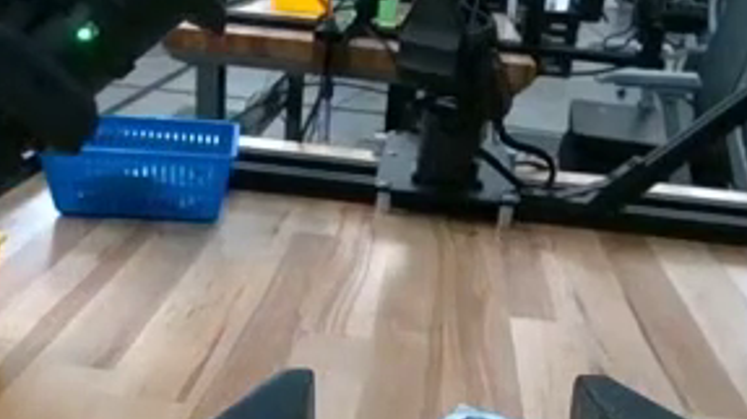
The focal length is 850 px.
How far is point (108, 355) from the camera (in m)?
0.477
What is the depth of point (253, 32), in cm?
124.2
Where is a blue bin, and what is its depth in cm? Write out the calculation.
Pixel: (147, 170)
Edges: (42, 163), (229, 172)
Size in the image = sqrt((229 - 42)^2 + (172 - 163)^2) = 187 px
Real size: about 14.3 cm
Distance = focal length * real size / size in the image = 850 * 14.3 / 187 = 65.0 cm
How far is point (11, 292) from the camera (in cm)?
54.0
